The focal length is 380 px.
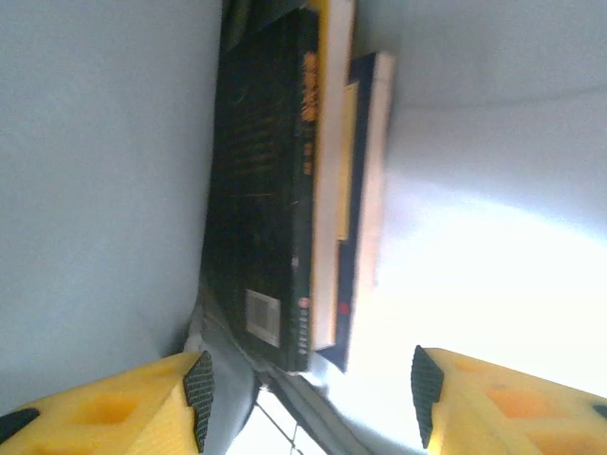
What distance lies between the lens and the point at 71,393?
0.225 feet

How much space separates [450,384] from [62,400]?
0.234 feet

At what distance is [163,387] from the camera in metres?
0.07

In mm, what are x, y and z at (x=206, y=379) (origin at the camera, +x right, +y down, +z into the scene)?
(-23, 36, 90)

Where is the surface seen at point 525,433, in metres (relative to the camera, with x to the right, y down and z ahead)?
(0.033, 0.030, 0.055)

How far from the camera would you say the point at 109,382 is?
0.238 feet

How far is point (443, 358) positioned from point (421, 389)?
0.01 m

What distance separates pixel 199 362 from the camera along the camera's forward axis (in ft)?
0.28

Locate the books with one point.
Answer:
(257,209)

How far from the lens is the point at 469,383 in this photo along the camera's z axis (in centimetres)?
7.0

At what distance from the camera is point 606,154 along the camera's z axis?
0.12 m

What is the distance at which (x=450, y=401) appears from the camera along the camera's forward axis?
0.228 feet

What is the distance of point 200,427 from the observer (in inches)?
3.35
